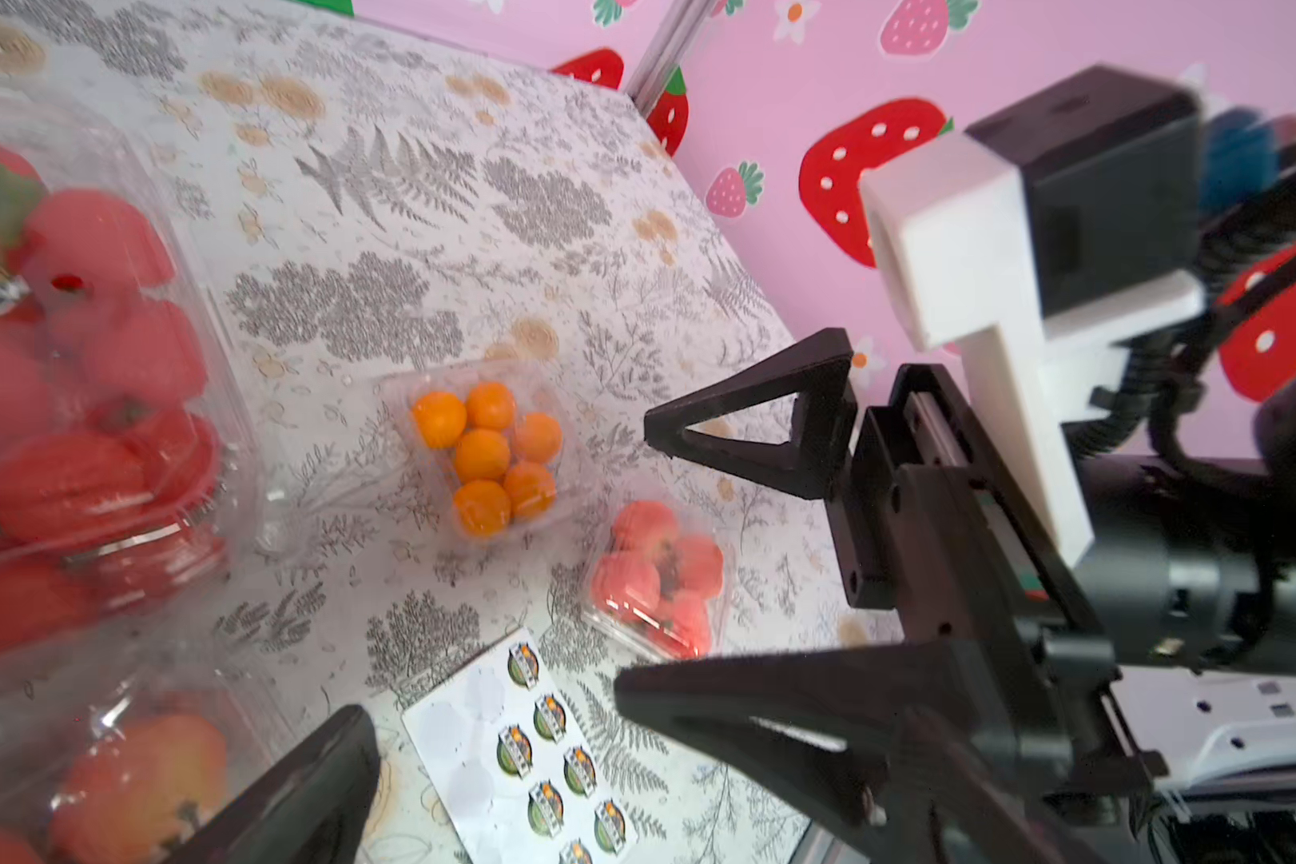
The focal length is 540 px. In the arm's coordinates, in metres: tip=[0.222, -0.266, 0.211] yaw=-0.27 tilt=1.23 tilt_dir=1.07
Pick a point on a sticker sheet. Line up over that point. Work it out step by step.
Sticker sheet: at (514, 767)
Going straight down, the gripper lands at: (386, 826)
Error right in the picture ~ 0.053 m
Error up in the picture ~ 0.024 m
Picture right, in the arm's axes = (cos(yaw), sin(yaw)) = (cos(-0.27), sin(-0.27)) = (0.964, -0.267)
Picture up, in the arm's axes = (-sin(yaw), cos(yaw)) = (0.267, 0.964)
Move = error right * picture right + error up * picture up = 0.053 * (0.964, -0.267) + 0.024 * (0.267, 0.964) = (0.057, 0.009) m
Goal = tip + move = (0.222, -0.266) + (0.057, 0.009) = (0.279, -0.257) m
Length of the move = sqrt(0.057**2 + 0.009**2) = 0.058 m
Lined up before the move (within 0.02 m)? 0.058 >= 0.02, so no
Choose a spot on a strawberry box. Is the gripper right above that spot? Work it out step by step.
Strawberry box: at (77, 471)
Going straight down, the gripper lands at: (386, 826)
Error right in the picture ~ -0.138 m
Error up in the picture ~ 0.083 m
Picture right, in the arm's axes = (cos(yaw), sin(yaw)) = (cos(-0.27), sin(-0.27)) = (0.964, -0.267)
Picture up, in the arm's axes = (-sin(yaw), cos(yaw)) = (0.267, 0.964)
Move = error right * picture right + error up * picture up = -0.138 * (0.964, -0.267) + 0.083 * (0.267, 0.964) = (-0.111, 0.117) m
Goal = tip + move = (0.222, -0.266) + (-0.111, 0.117) = (0.111, -0.149) m
Length of the move = sqrt((-0.111)**2 + 0.117**2) = 0.161 m
Lined up (within 0.02 m)? 0.161 >= 0.02, so no
